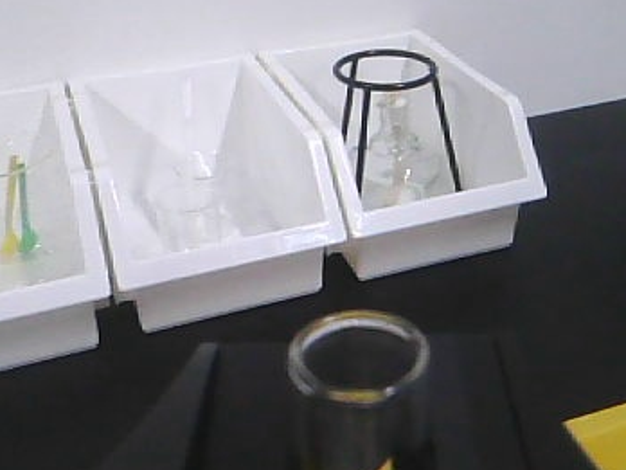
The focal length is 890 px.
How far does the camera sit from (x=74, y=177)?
0.574 m

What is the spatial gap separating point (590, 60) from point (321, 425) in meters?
0.871

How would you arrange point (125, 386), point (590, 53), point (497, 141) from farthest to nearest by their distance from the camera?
point (590, 53) → point (497, 141) → point (125, 386)

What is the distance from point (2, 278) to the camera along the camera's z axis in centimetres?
66.9

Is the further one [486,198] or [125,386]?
[486,198]

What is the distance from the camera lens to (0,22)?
69.0 cm

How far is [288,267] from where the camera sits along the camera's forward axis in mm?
620

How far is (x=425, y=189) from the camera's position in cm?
71.4

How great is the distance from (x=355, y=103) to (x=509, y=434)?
61.2cm

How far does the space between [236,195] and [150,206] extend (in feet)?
0.236

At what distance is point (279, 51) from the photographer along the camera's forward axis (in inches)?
30.38

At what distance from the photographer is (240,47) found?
30.09 inches

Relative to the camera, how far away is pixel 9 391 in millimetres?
574

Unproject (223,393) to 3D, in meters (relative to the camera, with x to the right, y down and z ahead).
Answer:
(-0.010, 0.018, 0.105)

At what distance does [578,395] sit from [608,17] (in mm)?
484

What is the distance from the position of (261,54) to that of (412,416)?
2.286 feet

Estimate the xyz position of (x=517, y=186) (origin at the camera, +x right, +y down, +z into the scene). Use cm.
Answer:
(14.9, -3.5, 63.8)

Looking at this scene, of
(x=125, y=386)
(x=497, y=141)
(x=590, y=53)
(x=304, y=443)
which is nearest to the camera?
(x=304, y=443)

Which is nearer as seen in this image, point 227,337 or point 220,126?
point 227,337

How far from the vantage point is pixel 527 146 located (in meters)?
0.651

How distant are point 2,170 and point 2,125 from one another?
0.039 metres

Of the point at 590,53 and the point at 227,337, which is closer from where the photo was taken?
the point at 227,337

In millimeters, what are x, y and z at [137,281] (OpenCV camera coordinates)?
(-110, 29, 567)
